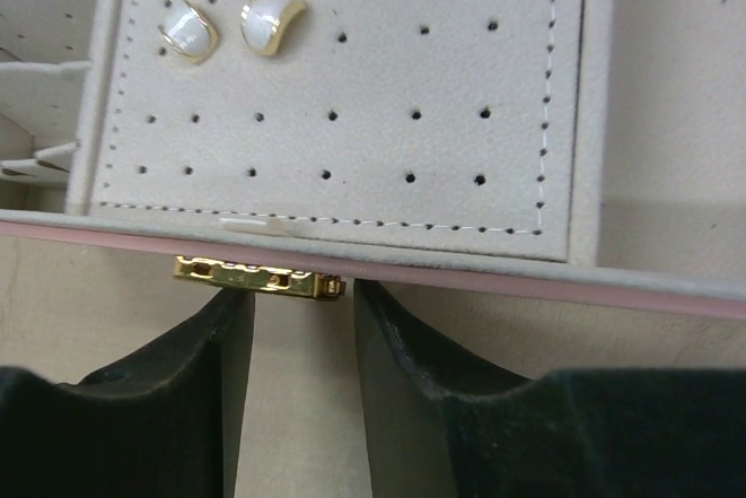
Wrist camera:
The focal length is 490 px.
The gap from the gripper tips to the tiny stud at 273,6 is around 8.0 cm.
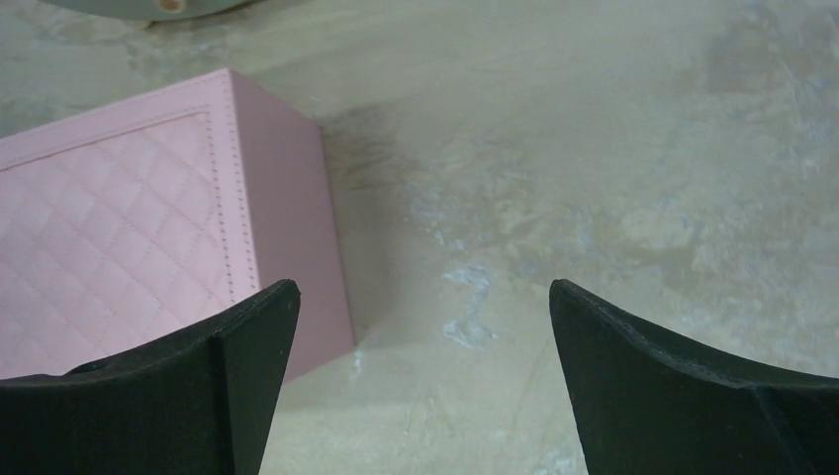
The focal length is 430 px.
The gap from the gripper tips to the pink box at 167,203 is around 16.5 cm.
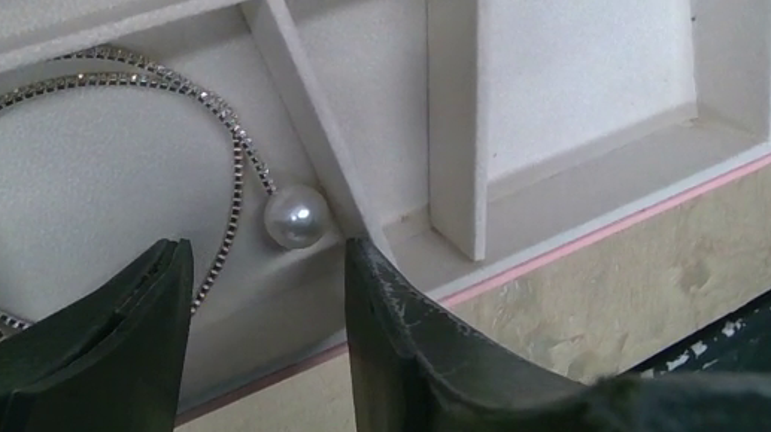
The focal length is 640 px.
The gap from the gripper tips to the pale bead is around 1.3 cm.
